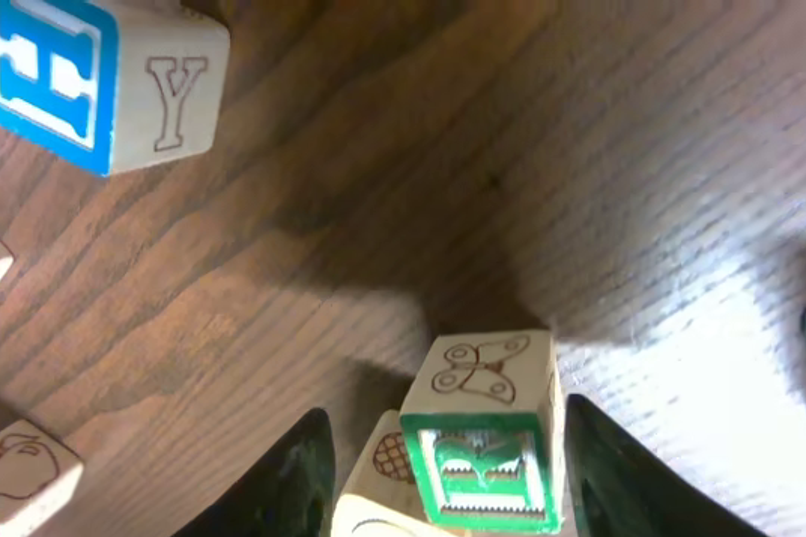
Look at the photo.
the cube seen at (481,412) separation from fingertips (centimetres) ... 1.3
